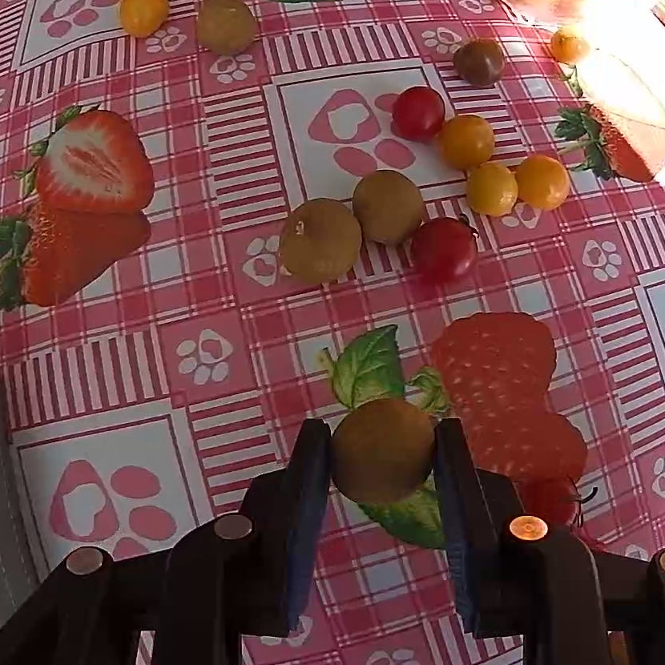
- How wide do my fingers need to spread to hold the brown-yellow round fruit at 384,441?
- Approximately 2.2 centimeters.
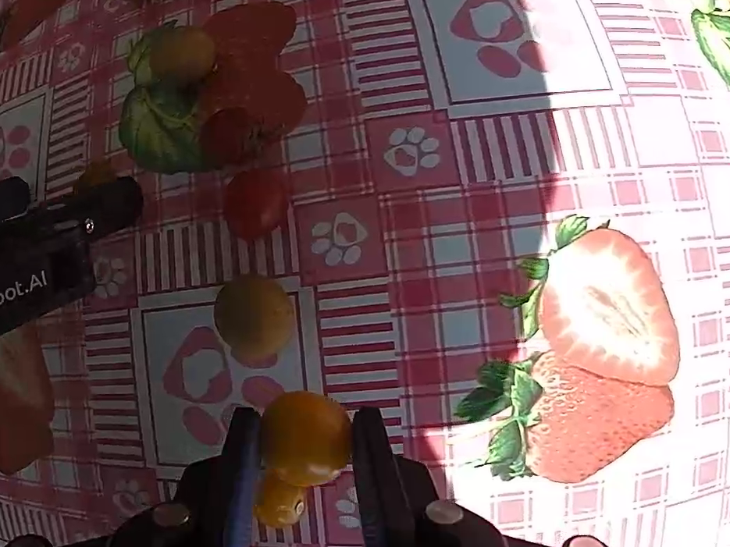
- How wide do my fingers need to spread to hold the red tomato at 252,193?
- Approximately 2.1 centimeters.
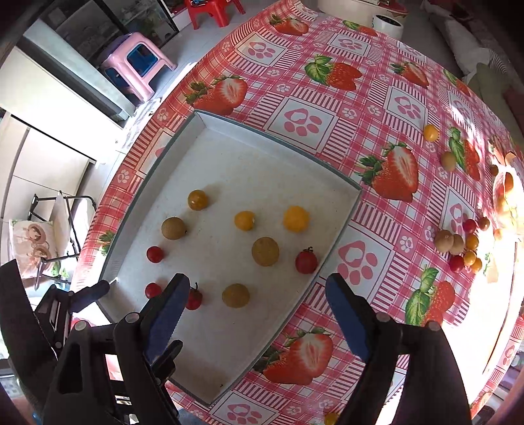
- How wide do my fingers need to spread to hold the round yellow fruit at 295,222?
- Approximately 2.4 centimeters.
